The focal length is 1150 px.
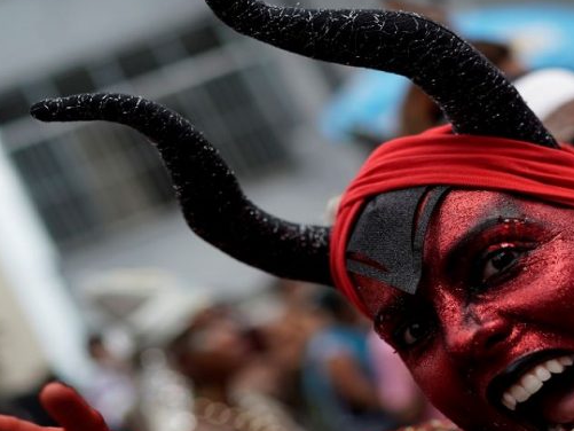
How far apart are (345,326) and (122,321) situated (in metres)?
1.48

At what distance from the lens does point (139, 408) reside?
20.8ft

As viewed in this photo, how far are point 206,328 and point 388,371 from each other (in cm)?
108

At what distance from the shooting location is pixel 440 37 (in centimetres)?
186

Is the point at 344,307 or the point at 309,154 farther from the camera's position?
the point at 309,154

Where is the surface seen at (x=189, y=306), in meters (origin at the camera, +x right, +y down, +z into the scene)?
(-0.46, 0.43, 5.47)

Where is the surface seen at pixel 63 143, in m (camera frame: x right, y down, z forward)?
(-2.78, -0.89, 14.65)

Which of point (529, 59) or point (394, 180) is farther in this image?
point (529, 59)

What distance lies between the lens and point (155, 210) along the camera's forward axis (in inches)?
577

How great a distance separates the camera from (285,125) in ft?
46.5

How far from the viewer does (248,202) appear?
2.06m

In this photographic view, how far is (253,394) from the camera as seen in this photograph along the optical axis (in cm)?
505

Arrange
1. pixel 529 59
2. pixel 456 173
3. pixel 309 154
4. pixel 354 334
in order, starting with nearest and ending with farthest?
pixel 456 173, pixel 529 59, pixel 354 334, pixel 309 154

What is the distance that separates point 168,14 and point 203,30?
0.47 m

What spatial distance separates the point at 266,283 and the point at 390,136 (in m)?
9.69

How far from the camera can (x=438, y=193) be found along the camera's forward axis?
1.92 meters

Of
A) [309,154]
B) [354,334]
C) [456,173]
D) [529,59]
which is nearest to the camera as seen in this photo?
[456,173]

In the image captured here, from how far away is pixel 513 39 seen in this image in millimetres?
5484

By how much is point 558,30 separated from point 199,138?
4257 mm

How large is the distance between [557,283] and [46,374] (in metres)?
2.77

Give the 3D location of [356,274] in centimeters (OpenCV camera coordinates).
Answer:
(12, 10, 200)

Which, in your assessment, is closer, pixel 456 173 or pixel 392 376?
pixel 456 173

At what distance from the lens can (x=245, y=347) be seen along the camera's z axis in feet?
18.4
